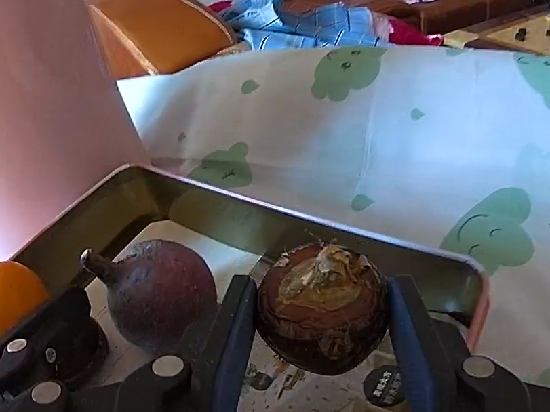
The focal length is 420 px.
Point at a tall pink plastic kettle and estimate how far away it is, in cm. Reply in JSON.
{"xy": [22, 11], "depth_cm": 15.5}
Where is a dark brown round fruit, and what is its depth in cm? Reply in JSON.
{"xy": [323, 313], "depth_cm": 10.7}
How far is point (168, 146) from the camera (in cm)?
29.9
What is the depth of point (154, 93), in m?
0.320
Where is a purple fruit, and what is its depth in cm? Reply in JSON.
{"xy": [161, 286], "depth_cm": 14.9}
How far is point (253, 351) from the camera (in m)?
0.170
